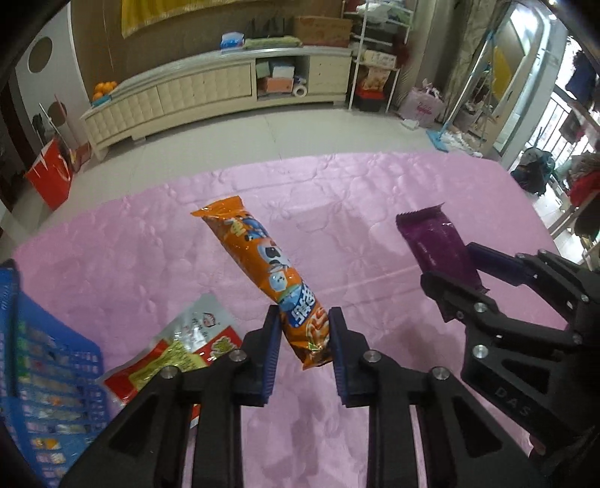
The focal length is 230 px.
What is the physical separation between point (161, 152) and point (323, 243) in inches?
47.52

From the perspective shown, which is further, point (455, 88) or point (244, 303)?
point (455, 88)

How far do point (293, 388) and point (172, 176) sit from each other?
103.7cm

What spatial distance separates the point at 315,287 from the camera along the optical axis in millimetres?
192

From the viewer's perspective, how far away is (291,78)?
1.058 metres

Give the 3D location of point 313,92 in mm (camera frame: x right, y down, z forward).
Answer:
(60, -976, 1164)

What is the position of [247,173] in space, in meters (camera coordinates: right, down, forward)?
(-0.068, -0.095, 0.262)

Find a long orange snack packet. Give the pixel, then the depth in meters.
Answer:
(263, 270), 0.086 meters

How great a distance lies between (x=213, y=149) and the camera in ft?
3.216

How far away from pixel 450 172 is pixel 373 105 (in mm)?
1282

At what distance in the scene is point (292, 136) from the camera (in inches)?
41.54

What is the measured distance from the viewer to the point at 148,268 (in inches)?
7.45

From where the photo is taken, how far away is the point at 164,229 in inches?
8.42

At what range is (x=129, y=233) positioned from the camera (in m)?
0.208

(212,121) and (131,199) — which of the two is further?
(212,121)

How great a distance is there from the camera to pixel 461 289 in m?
0.092

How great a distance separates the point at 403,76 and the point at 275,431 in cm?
173.4

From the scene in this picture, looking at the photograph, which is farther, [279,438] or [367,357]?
[279,438]

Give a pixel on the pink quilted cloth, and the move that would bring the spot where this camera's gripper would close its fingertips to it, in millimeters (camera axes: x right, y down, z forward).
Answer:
[150,263], offset (-152, -23, 62)

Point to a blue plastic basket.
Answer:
[45,368]
